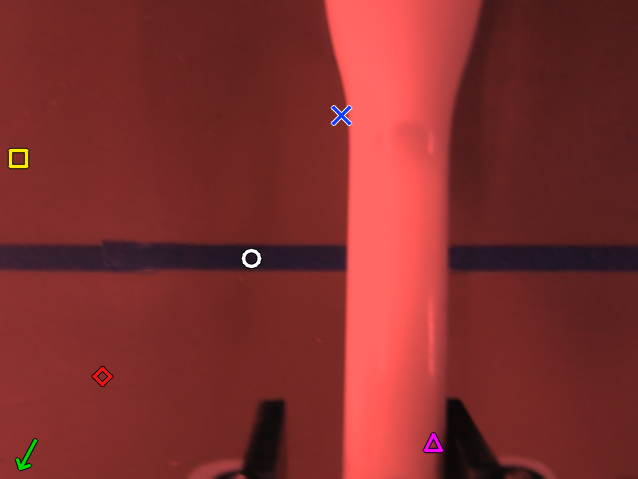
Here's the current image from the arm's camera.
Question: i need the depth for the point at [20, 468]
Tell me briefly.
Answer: About 225 mm.

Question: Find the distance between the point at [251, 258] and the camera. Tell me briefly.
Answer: 196 mm.

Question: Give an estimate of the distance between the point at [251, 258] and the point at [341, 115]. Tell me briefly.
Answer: Roughly 59 mm.

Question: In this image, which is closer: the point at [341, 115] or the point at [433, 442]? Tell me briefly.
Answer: The point at [433, 442] is closer to the camera.

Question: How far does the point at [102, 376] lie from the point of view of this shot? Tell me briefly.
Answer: 212 mm.

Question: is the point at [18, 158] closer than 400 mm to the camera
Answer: yes

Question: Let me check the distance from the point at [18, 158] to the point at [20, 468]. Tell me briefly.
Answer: I get 128 mm.

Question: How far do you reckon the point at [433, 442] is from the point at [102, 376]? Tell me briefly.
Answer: The distance is about 137 mm.

